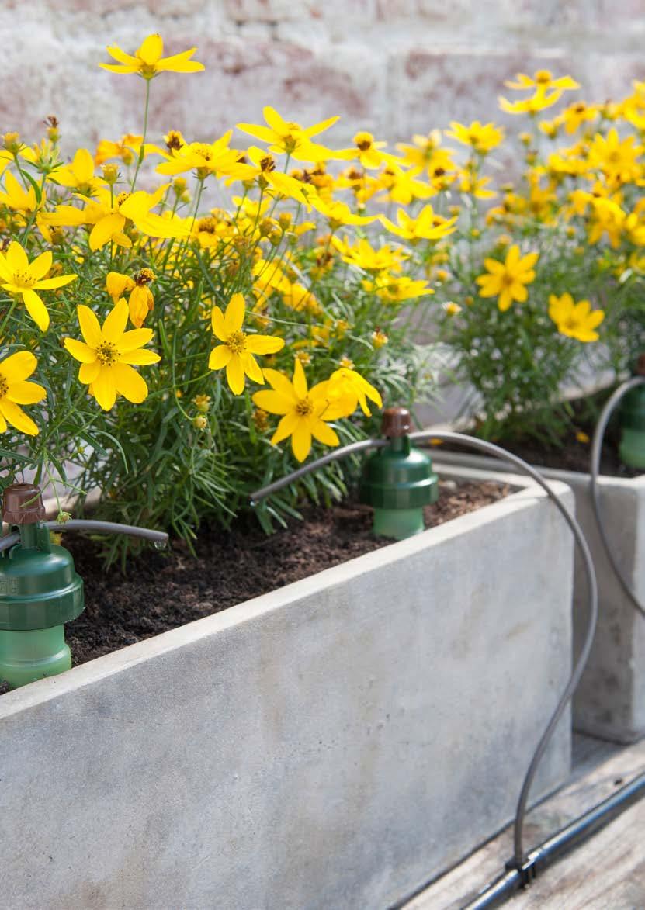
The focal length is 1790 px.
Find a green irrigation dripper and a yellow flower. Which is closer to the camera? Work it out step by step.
Green irrigation dripper: pixel (398, 479), depth: about 101.0 cm
Yellow flower: pixel (117, 216), depth: about 85.5 cm
Compare the depths: 85.5 < 101.0
Closer to the camera: yellow flower
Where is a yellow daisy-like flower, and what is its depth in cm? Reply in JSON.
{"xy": [111, 356], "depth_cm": 82.7}
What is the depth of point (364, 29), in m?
1.351
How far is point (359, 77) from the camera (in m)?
1.351
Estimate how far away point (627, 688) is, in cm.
117.2
